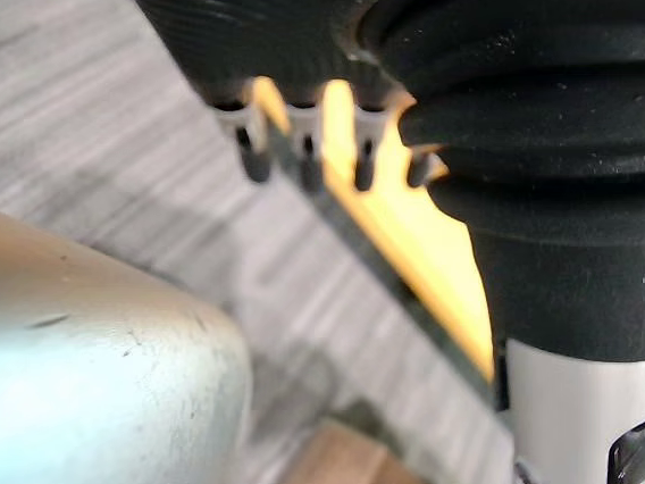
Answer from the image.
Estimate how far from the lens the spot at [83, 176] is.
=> around 50 centimetres
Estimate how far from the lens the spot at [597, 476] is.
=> around 6 centimetres
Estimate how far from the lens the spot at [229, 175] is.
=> around 60 centimetres
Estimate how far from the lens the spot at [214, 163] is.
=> around 59 centimetres
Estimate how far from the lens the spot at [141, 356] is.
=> around 9 centimetres
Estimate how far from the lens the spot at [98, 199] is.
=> around 50 centimetres
